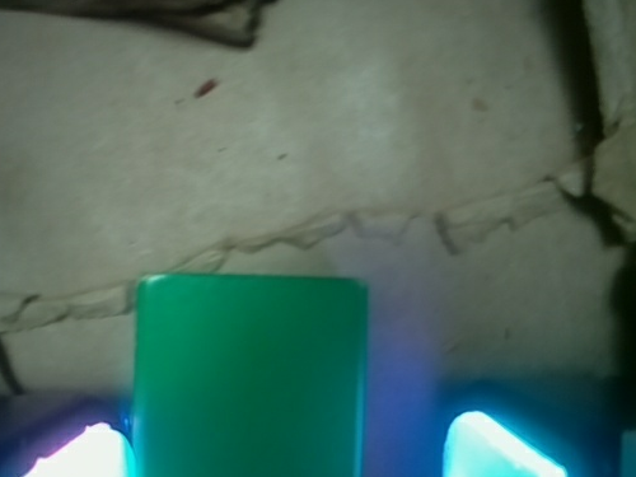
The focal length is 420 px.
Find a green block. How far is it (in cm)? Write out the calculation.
Pixel: (249, 424)
Edges: (134, 424), (363, 424)
Size in the image = 363 - 134 = 229 px
Physical size ~ 2.8 cm
Depth = focal length * physical size / size in the image = 420 * 2.8 / 229 = 5.1 cm
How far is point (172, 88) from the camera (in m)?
0.06
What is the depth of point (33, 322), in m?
0.06
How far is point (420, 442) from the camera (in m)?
0.07
